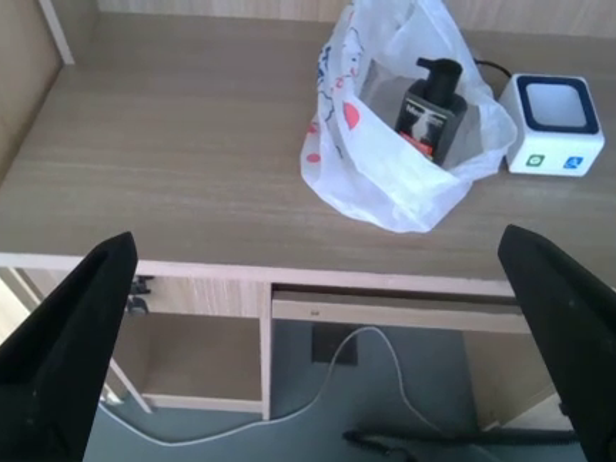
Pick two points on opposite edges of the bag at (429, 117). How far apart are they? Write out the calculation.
Real size: about 21.2 cm
Edge pixels: (318, 98), (515, 133)
Size in the image = sqrt((515 - 318)^2 + (133 - 98)^2) = 200 px
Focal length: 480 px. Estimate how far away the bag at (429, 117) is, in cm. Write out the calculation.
Distance = focal length * real size / size in the image = 480 * 21.2 / 200 = 50.9 cm
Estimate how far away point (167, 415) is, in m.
1.07
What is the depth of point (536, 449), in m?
1.04
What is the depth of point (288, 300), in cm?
56.4
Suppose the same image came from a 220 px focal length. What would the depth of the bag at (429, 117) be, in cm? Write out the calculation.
Distance = focal length * real size / size in the image = 220 * 21.2 / 200 = 23.3 cm
